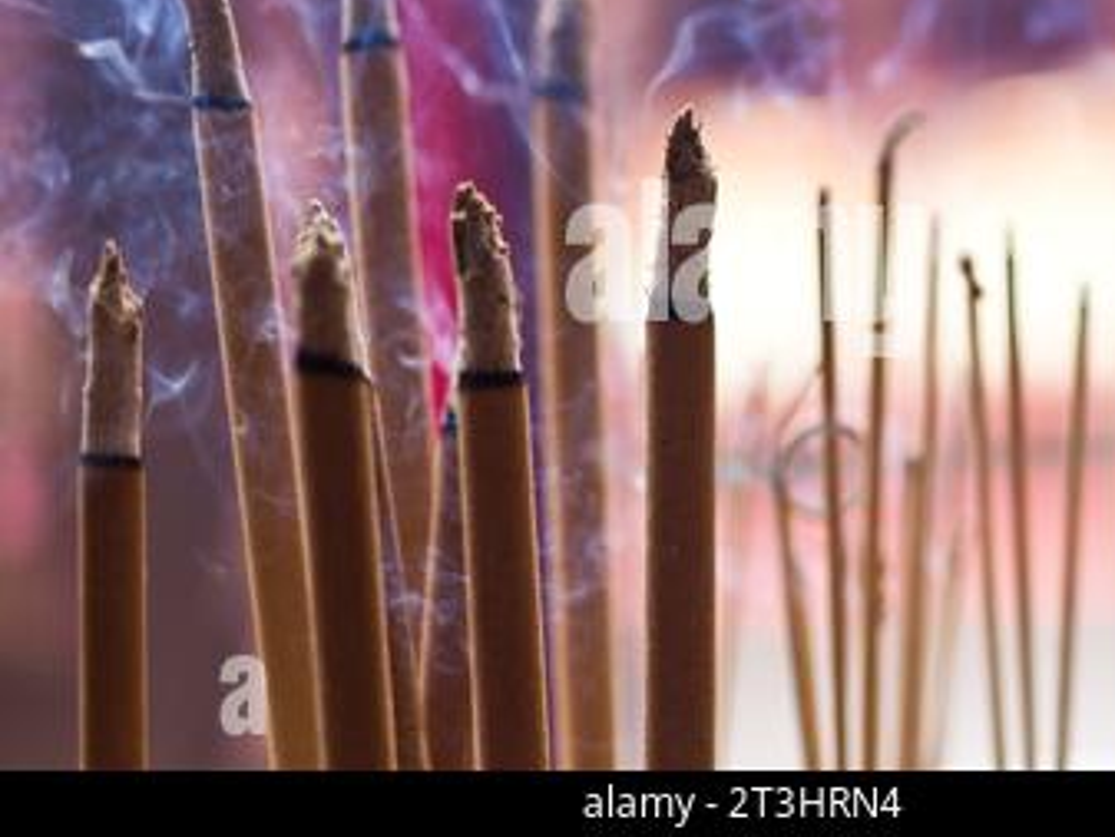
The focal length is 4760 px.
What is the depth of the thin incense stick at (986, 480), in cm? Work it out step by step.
Endpoints: (970, 254), (1002, 770)
Real size ≈ 7.9 cm
Size in pixels = √((1002 − 970)² + (770 − 254)²) = 517 px
Depth = focal length × real size / size in pixels = 4760 × 7.9 / 517 = 72.7 cm
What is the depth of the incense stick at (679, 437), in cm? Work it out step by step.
Endpoints: (683, 112), (679, 769)
Real size ≈ 8.5 cm
Size in pixels = √((683 − 679)² + (769 − 112)²) = 657 px
Depth = focal length × real size / size in pixels = 4760 × 8.5 / 657 = 61.6 cm
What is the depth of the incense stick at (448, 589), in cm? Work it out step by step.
Endpoints: (447, 410), (464, 770)
Real size ≈ 4.9 cm
Size in pixels = √((464 − 447)² + (770 − 410)²) = 360 px
Depth = focal length × real size / size in pixels = 4760 × 4.9 / 360 = 64.8 cm
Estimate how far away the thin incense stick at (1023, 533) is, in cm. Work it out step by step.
Endpoints: (1010, 230), (1030, 770)
Real size ≈ 8.3 cm
Size in pixels = √((1030 − 1010)² + (770 − 230)²) = 540 px
Depth = focal length × real size / size in pixels = 4760 × 8.3 / 540 = 73.2 cm
